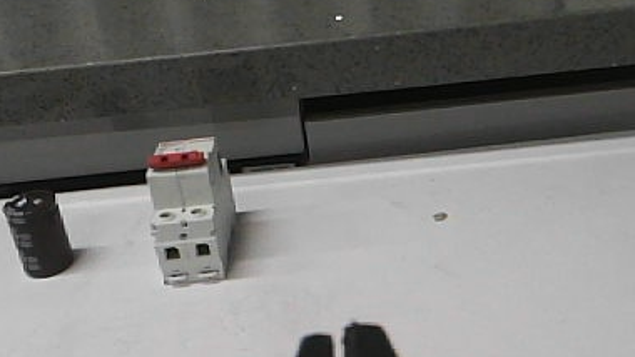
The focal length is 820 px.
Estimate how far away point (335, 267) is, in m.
0.476
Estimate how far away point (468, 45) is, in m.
0.541
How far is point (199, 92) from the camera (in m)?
0.555
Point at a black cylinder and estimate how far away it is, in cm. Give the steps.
Pixel: (34, 217)
Endpoints: (25, 192), (52, 275)
Size in pixels = √((52 - 25)² + (275 - 192)²) = 87 px
True size ≈ 5.2 cm
Distance = focal length · true size / size in pixels = 820 · 5.2 / 87 = 49.0 cm
